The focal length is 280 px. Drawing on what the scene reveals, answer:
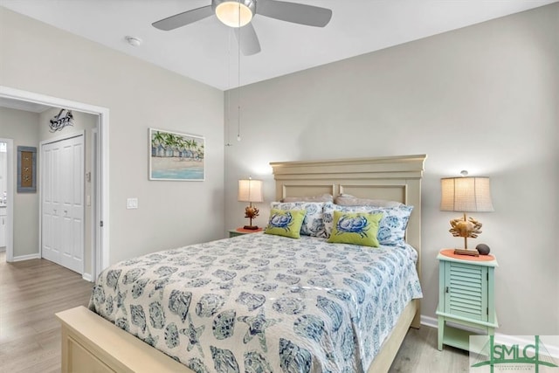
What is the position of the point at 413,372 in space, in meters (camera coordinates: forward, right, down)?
(2.00, 0.95, 1.32)

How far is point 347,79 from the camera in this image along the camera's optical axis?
3250 mm

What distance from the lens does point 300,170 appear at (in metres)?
3.48

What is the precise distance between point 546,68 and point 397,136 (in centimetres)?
121

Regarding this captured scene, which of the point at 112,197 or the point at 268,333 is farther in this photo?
the point at 112,197

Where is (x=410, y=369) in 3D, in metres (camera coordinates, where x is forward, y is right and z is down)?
(2.03, 0.95, 1.33)

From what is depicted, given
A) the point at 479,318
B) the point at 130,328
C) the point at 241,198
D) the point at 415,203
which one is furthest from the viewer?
the point at 241,198

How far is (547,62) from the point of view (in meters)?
2.27

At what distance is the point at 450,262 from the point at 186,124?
11.2 ft

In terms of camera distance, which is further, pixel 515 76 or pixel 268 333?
pixel 515 76

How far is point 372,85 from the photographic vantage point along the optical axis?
121 inches

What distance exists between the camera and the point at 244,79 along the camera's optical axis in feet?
12.8

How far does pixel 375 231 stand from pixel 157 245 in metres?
2.61

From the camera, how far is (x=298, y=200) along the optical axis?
11.0 ft

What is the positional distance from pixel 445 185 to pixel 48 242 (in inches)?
241

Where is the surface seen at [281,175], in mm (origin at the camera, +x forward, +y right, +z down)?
(3660, 28, -148)

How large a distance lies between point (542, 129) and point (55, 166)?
6419 mm

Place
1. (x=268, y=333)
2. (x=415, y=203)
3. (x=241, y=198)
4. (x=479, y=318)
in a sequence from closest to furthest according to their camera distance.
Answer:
(x=268, y=333) → (x=479, y=318) → (x=415, y=203) → (x=241, y=198)

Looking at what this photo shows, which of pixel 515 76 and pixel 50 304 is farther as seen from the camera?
pixel 50 304

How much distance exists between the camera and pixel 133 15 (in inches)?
97.0

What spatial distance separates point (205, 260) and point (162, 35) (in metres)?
2.29

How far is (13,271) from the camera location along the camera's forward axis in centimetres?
428

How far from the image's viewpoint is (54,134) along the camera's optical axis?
15.5ft
